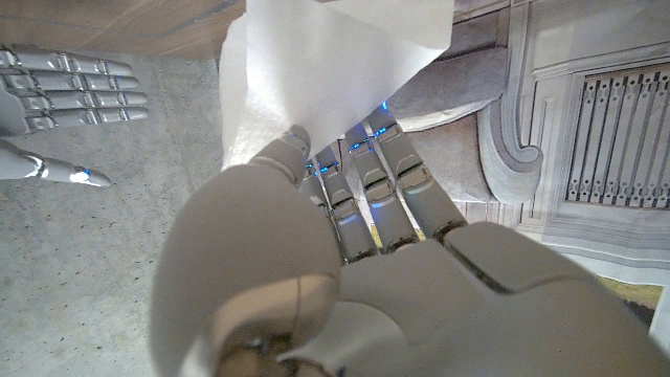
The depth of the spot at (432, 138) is 48.3 centimeters.
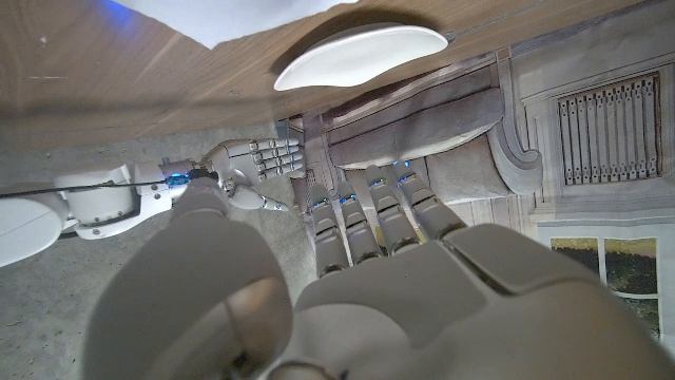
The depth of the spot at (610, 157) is 49.7 centimeters.
